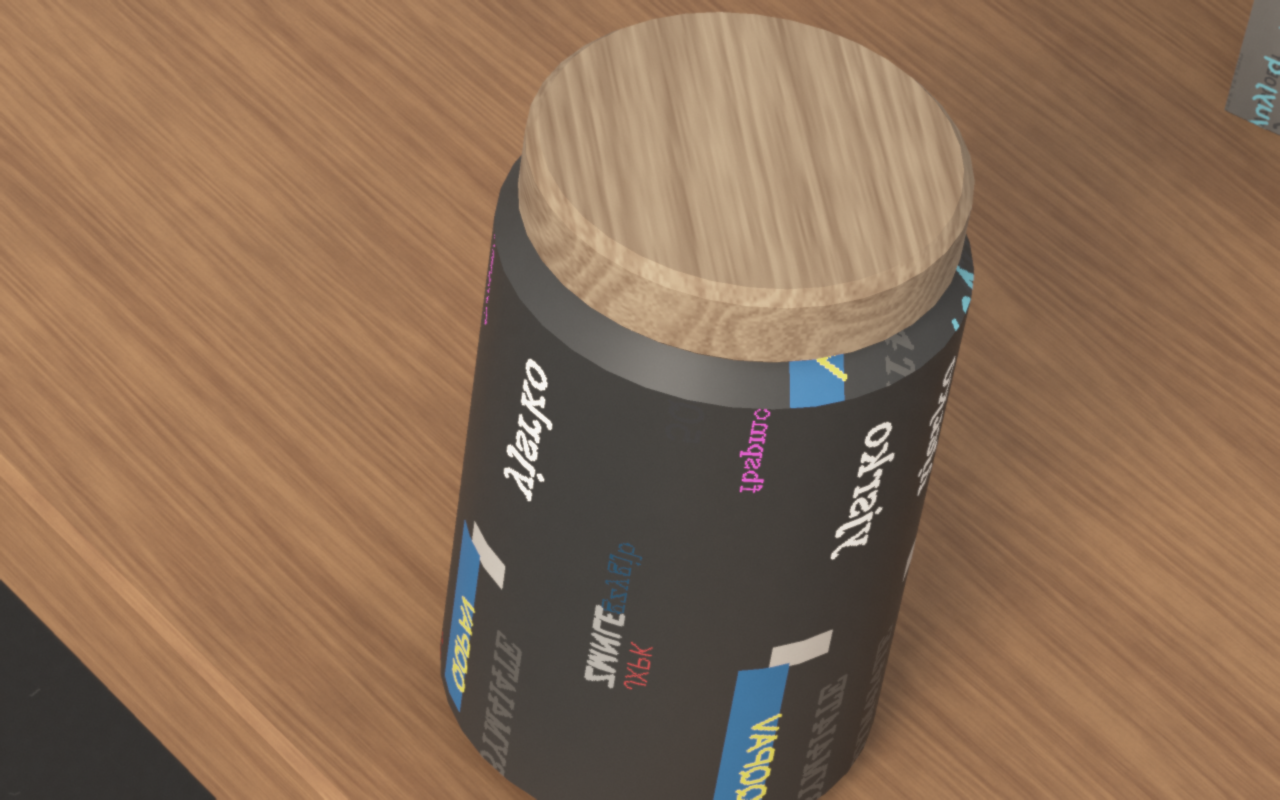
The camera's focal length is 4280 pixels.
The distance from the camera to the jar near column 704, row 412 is 65 centimetres.
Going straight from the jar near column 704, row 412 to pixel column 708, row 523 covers 2 centimetres.
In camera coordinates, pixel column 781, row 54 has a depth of 68 centimetres.
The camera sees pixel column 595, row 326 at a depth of 65 centimetres.
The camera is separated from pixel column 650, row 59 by 68 centimetres.
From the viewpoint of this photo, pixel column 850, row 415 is 66 centimetres away.
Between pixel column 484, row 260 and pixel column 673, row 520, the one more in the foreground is pixel column 673, row 520.
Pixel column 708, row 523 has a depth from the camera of 67 centimetres.
